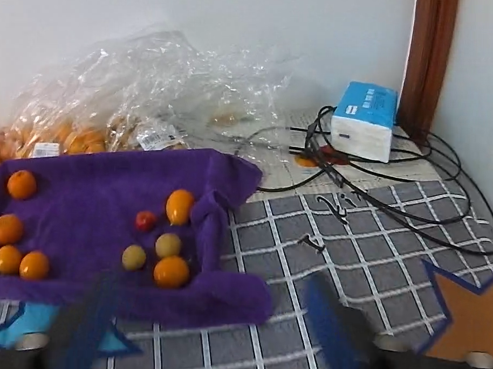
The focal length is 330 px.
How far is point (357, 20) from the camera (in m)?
0.46
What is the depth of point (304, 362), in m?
0.24
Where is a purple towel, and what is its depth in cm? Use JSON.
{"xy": [97, 201], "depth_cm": 40.4}
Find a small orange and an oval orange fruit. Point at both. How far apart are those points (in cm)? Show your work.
Small orange: at (171, 271), depth ≈ 29.2 cm
Oval orange fruit: at (179, 206), depth ≈ 35.3 cm
Gap in the image plane ≈ 5.7 cm
Depth gap = 35.3 - 29.2 = 6.1 cm
Distance = √(gap in the image plane² + depth gap²) = √(5.7² + 6.1²) = 8.3 cm
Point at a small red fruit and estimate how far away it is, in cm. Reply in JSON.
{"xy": [144, 220], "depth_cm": 35.4}
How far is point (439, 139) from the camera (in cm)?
48.4
